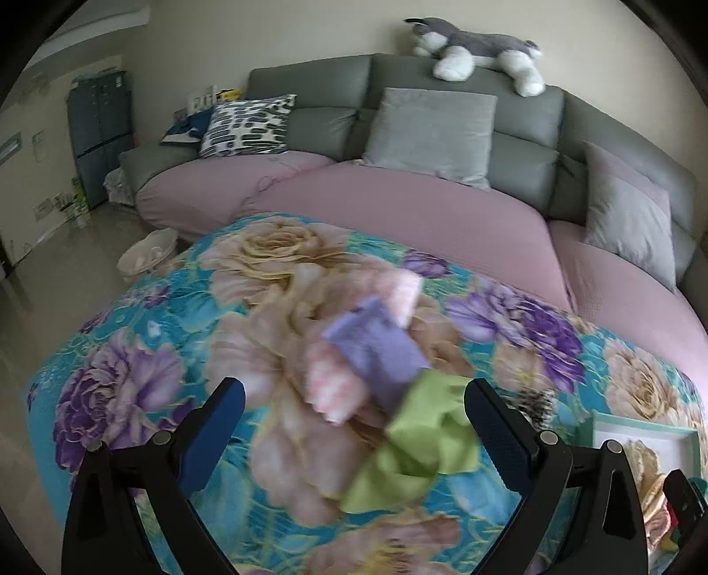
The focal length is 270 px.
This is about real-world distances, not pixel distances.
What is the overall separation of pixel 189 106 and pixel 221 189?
1471 mm

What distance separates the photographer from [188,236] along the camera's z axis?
29.70 inches

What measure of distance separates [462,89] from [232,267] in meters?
0.945

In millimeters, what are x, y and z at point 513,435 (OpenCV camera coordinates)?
(51, 41, 68)

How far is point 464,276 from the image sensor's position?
0.359m

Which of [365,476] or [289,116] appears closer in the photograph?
[365,476]

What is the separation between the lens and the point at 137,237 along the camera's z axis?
1.601 m

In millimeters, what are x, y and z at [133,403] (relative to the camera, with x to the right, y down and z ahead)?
(-220, 99, 194)

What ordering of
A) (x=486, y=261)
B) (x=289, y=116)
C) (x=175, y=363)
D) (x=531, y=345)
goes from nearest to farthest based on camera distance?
(x=175, y=363) → (x=531, y=345) → (x=486, y=261) → (x=289, y=116)

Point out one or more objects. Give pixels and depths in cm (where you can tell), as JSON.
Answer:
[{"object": "floral blanket", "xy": [146, 389], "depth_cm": 20.9}, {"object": "pale basket", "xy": [148, 257], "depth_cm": 74.6}, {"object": "black-and-white scrunchie", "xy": [536, 400], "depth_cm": 17.8}, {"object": "plush dog", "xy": [478, 49]}, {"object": "blurred green cloth", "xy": [421, 447], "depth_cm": 17.4}, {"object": "purple cloth", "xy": [376, 350], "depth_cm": 20.7}]

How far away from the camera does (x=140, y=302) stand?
0.288 metres

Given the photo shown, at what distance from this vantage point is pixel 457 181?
0.665m

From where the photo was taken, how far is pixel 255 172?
731 millimetres

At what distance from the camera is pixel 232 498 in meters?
0.154

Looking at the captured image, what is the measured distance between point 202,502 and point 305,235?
1.247 feet

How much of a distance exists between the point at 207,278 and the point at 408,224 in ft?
1.139

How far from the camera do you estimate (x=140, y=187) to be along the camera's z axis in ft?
2.885

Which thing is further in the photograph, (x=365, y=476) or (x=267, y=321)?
(x=267, y=321)
